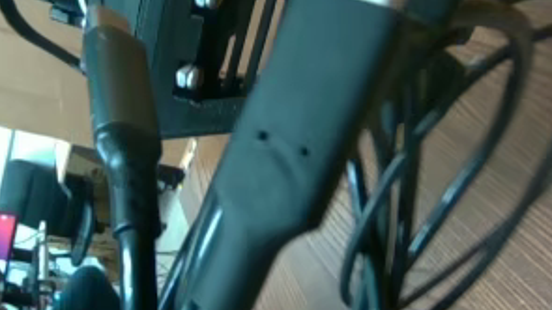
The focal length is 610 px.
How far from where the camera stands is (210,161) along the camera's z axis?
0.93m

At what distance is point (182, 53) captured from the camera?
151mm

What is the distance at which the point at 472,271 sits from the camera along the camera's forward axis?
39.5cm

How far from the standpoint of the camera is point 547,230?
374 millimetres

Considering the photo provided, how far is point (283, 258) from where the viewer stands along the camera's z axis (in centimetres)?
64.8

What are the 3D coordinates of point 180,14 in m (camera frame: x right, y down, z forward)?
(-0.023, -0.034, 0.146)

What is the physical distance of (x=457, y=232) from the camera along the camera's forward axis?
1.430ft

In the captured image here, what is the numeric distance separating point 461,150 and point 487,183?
3.9cm

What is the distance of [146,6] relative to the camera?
0.487ft

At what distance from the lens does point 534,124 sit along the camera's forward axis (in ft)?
1.32

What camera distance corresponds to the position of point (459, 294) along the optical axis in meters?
0.40

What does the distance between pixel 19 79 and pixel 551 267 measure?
2.446ft

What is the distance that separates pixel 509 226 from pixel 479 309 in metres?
0.06

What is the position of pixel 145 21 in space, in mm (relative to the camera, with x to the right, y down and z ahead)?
(-33, -33, 149)

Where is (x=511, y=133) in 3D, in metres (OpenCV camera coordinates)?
(0.148, -0.013, 0.418)
